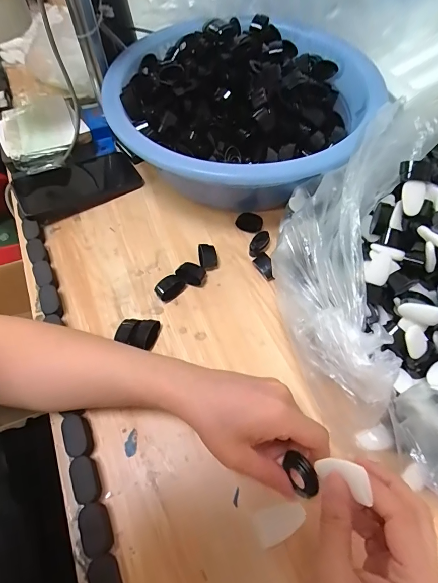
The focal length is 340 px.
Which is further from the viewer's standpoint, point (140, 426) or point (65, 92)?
point (65, 92)

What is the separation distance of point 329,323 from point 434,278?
170mm

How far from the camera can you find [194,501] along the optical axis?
0.292 meters

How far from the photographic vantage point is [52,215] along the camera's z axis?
452 millimetres

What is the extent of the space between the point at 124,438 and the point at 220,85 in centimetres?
48.7

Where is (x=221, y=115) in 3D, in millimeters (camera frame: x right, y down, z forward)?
(3, -248, 476)

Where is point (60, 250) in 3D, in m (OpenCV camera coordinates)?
(-0.205, -0.054, 0.436)

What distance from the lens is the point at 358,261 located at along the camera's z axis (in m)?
0.275

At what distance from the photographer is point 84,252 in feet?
1.425

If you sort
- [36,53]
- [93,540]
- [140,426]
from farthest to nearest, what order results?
[36,53] > [140,426] > [93,540]

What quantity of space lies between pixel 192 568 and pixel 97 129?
55.9 centimetres

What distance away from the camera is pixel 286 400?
10.01 inches

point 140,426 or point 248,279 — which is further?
point 248,279

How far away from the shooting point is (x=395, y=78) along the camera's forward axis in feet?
1.487

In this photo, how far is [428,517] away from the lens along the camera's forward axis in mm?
214

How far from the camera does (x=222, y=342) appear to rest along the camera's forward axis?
0.371 m

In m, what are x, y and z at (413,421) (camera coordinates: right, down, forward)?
(0.165, 0.111, 0.288)

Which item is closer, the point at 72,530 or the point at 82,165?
the point at 72,530

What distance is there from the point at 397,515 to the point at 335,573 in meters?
0.049

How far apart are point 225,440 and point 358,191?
23.5 cm

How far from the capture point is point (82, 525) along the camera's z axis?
0.270m

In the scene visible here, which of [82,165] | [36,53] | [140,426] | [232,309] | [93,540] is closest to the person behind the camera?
[93,540]

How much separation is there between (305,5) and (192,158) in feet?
1.230
